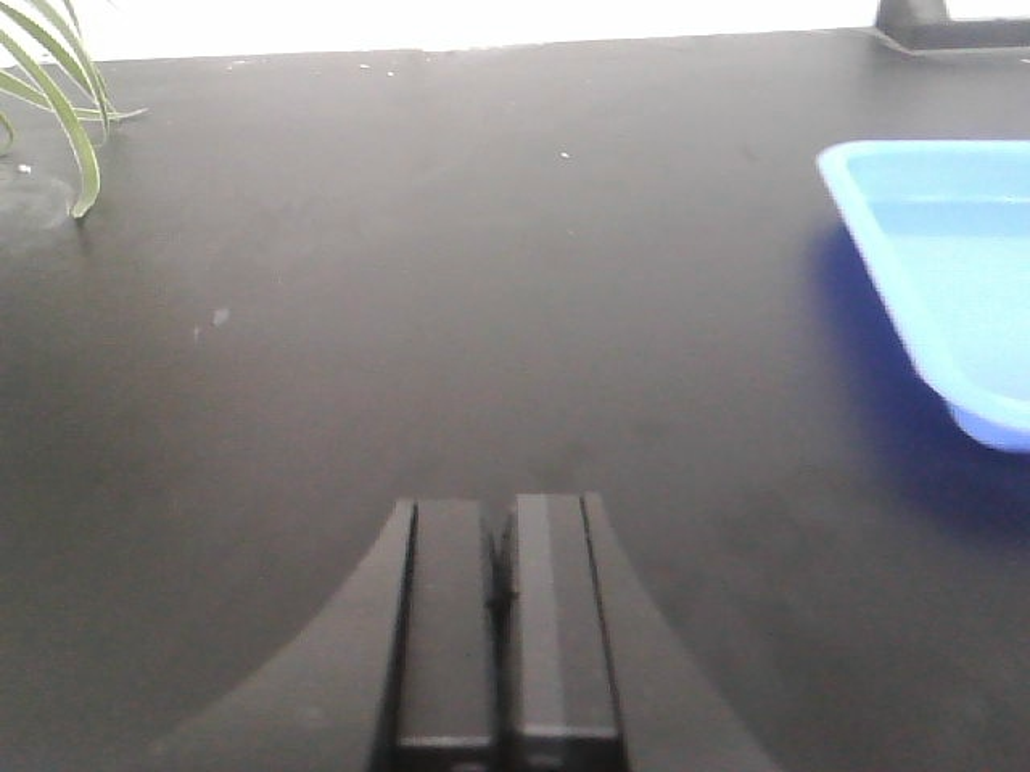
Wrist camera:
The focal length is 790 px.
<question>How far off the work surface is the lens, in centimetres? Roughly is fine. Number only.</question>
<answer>22</answer>
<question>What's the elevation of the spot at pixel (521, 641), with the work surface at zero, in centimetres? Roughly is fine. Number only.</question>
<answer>15</answer>
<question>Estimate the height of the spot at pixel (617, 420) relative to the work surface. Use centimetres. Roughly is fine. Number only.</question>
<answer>0</answer>
